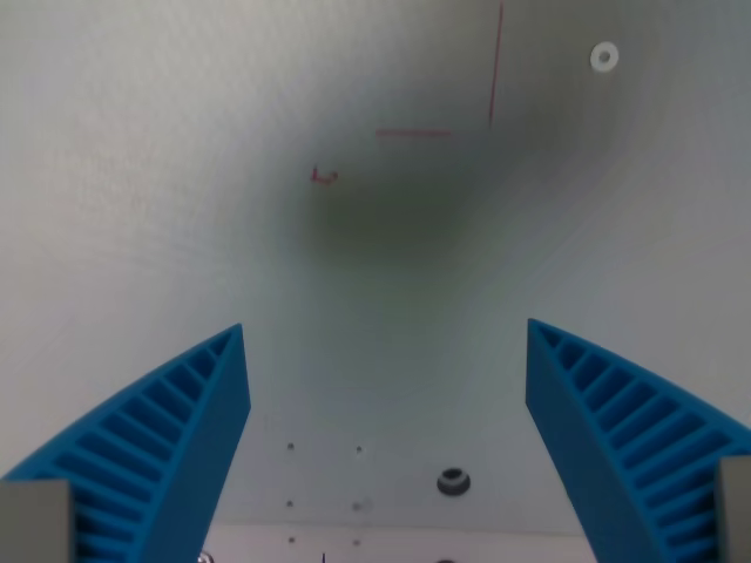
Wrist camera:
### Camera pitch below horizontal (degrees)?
70 deg

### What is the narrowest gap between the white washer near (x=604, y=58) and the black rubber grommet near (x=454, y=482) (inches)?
8.1 in

